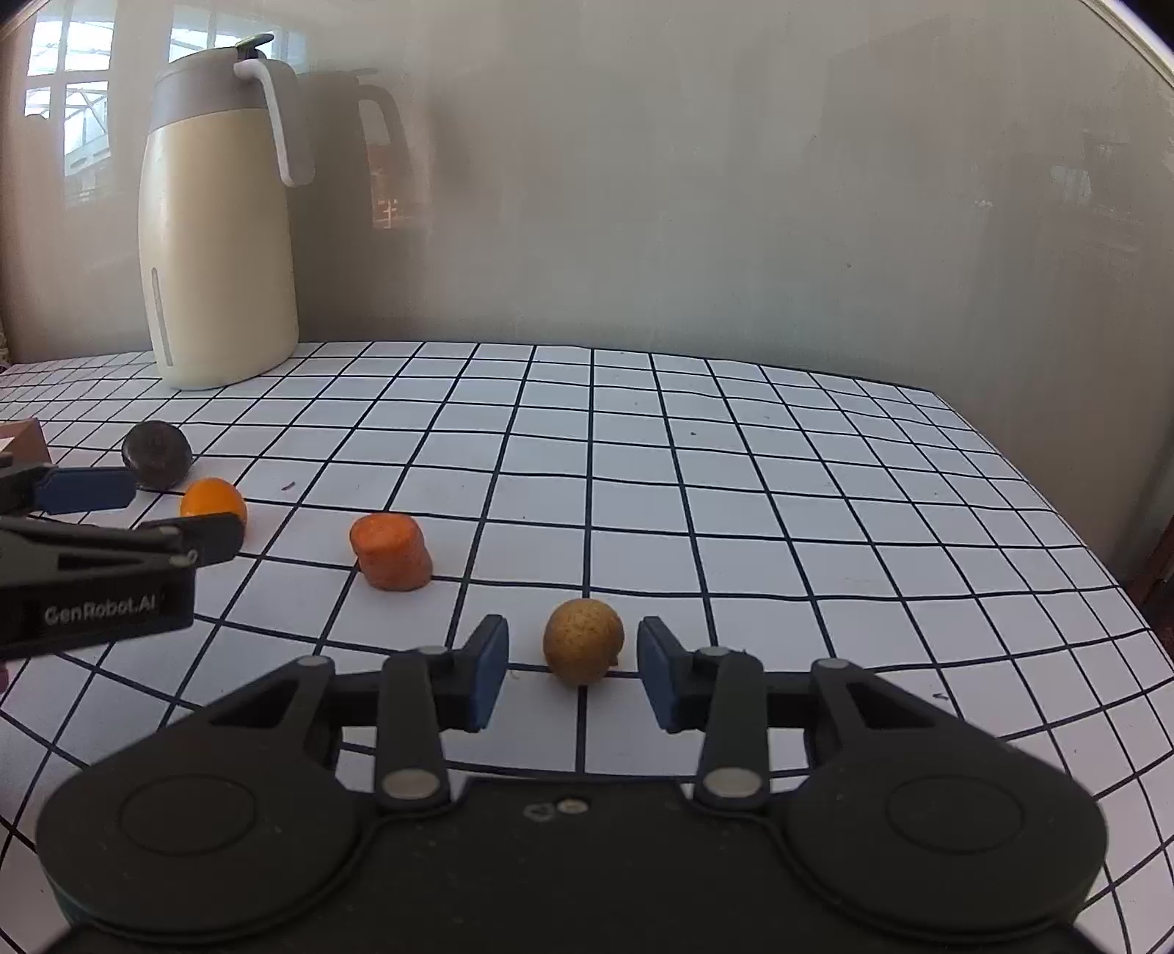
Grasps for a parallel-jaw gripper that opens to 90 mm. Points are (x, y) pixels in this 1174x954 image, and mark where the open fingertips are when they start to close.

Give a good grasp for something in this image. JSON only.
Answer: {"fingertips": [[332, 613], [445, 525]]}

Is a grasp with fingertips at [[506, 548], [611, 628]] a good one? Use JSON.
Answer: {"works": false, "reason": "slips"}

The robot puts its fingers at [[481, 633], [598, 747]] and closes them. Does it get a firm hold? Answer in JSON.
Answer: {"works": false, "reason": "slips"}

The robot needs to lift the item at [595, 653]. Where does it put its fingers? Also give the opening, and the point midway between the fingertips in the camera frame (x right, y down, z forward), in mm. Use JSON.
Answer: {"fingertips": [[520, 687], [621, 636]], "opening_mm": 41, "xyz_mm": [0, 53, 176]}

